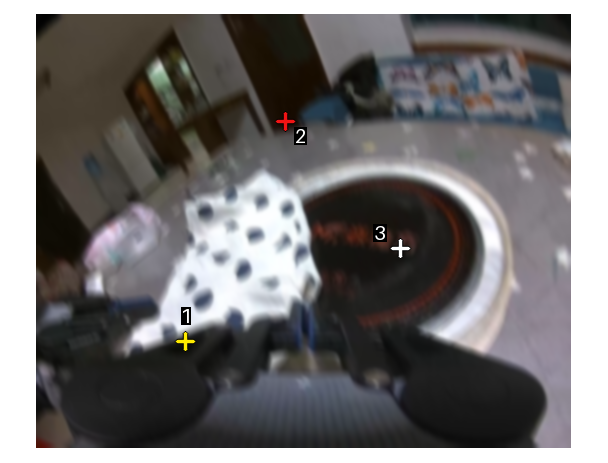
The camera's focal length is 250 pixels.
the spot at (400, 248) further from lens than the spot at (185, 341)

Yes.

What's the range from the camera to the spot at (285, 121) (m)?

It's 2.533m away.

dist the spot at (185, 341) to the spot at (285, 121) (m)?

Around 2.840m.

